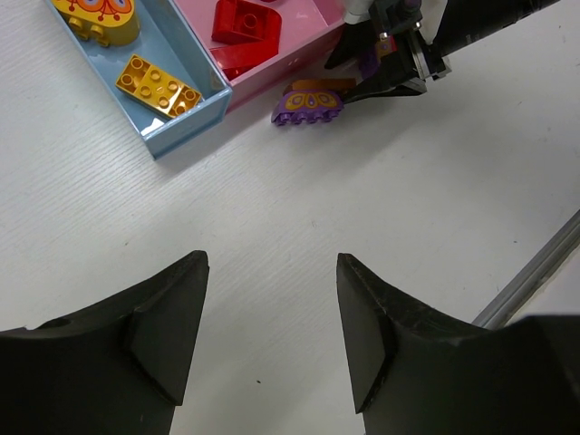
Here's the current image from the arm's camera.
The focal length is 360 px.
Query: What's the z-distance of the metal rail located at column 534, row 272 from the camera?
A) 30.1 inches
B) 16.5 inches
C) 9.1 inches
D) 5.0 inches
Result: B
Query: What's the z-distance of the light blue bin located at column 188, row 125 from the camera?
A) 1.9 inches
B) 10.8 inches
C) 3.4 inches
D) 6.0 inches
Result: B
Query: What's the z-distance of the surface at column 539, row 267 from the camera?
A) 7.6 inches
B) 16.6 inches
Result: B
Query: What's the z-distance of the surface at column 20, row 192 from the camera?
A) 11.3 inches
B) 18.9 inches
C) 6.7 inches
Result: A
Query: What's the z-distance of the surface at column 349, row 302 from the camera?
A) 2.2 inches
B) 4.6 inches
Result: B
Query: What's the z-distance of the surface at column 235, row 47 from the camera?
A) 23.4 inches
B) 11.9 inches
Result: B
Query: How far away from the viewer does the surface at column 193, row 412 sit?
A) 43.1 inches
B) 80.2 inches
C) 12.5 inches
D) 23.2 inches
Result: C
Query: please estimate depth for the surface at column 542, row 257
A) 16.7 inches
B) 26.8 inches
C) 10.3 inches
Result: A
